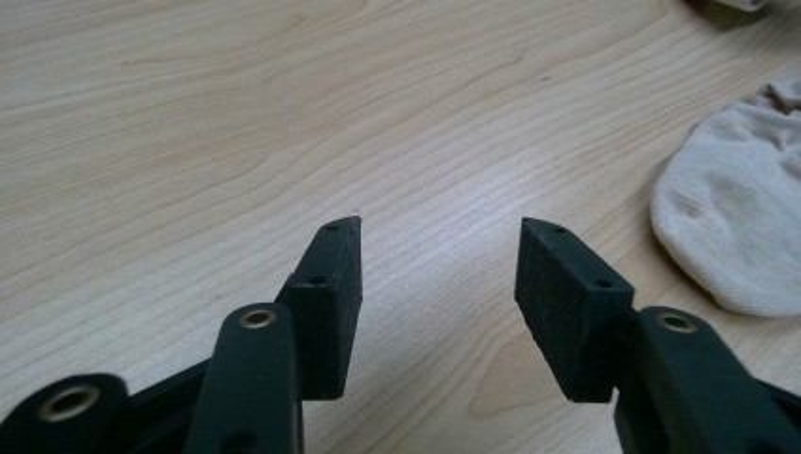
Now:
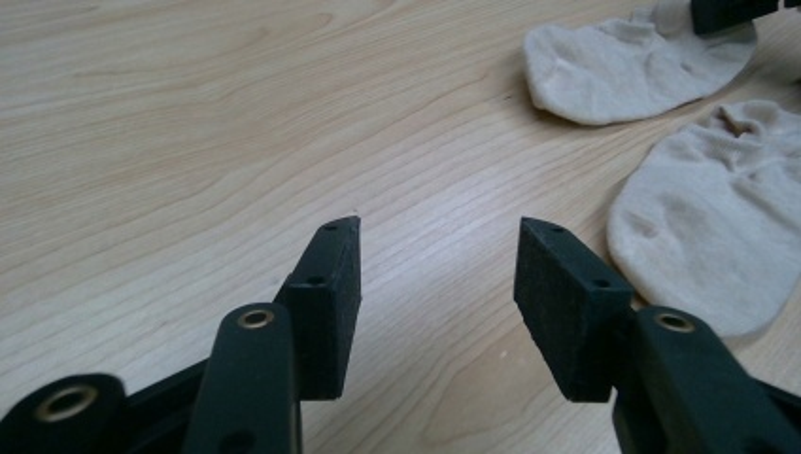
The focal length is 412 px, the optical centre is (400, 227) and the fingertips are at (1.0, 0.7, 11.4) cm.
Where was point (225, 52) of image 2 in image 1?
[264, 38]
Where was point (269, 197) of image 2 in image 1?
[312, 178]
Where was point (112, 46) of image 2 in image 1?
[156, 34]
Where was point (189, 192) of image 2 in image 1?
[235, 173]
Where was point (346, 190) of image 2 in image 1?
[387, 170]
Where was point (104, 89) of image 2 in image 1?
[151, 76]
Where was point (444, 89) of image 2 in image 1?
[480, 71]
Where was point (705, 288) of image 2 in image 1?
[755, 268]
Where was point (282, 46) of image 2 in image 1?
[318, 31]
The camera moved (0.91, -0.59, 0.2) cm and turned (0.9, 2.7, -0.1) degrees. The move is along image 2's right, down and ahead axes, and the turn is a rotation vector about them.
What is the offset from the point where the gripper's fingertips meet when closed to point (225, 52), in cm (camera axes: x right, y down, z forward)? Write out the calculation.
Same point in image 1: (264, 38)
Lens distortion: small
Corrected for the turn = (264, 38) rotated by (-0.9, -2.7, 0.1) degrees = (244, 42)
Shift in x = 244 - 225 = 19 px
Pixels from centre = 244 - 400 = -156 px
Depth = (focal length * move right - pixels from centre * move ahead) / shift = (412 * 0.91 - (-156) * 0.2) / 19 = (374.92 - (-31.2)) / 19 = 406.12 / 19 = 21.4 cm
Right of the camera: about -9.2 cm
Down from the camera: about -9.2 cm
From the fingertips = (right, down, depth) - fingertips = (-9.2, -9.2, 21.4) - (1.0, 0.7, 11.4) = (-10.2, -9.9, 10.0) cm
Between the fingers? no
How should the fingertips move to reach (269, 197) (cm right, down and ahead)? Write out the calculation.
Same point in image 1: (312, 178)
Lens distortion: small
Corrected for the turn = (312, 178) rotated by (-0.9, -2.7, 0.1) degrees = (292, 184)
Shift in x = 292 - 269 = 23 px
Pixels from centre = 292 - 400 = -108 px
Depth = (focal length * move right - pixels from centre * move ahead) / shift = (412 * 0.91 - (-108) * 0.2) / 23 = (374.92 - (-21.6)) / 23 = 396.52 / 23 = 17.2 cm
Right of the camera = (x - centre x) * depth / focal length = (269 - 400) * 17.2 / 412 = -5.5 cm
Down from the camera = (y - centre y) * depth / focal length = (197 - 227) * 17.2 / 412 = -1.3 cm
From the fingertips = (right, down, depth) - fingertips = (-5.5, -1.3, 17.2) - (1.0, 0.7, 11.4) = (-6.5, -2.0, 5.8) cm
Between the fingers? no
